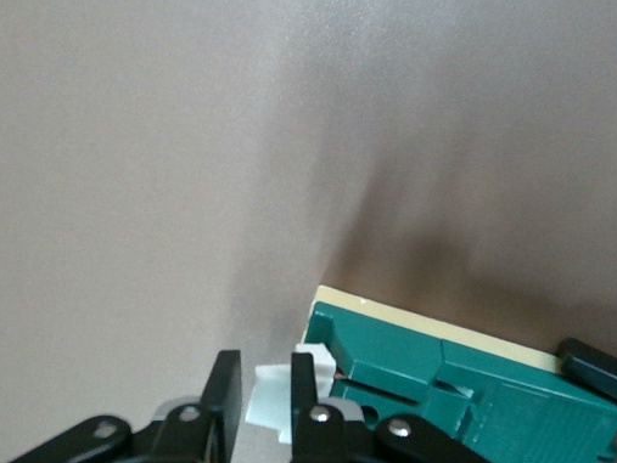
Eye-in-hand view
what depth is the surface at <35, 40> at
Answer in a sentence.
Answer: From where the picture was taken, the surface at <35, 40> is about 0.194 m away.
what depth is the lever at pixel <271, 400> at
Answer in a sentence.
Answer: From where the picture was taken, the lever at pixel <271, 400> is about 0.161 m away.
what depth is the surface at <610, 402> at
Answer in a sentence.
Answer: From where the picture was taken, the surface at <610, 402> is about 0.175 m away.
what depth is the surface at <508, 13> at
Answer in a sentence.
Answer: From where the picture was taken, the surface at <508, 13> is about 0.164 m away.
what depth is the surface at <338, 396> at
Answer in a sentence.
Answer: From where the picture was taken, the surface at <338, 396> is about 0.167 m away.
